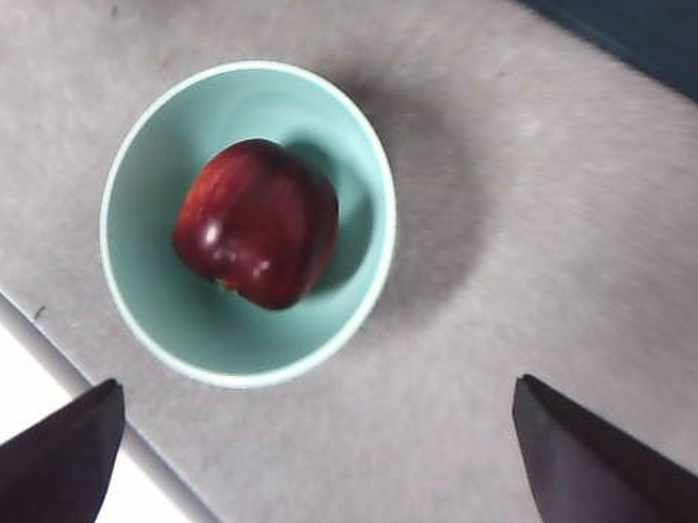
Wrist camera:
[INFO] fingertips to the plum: 5 inches
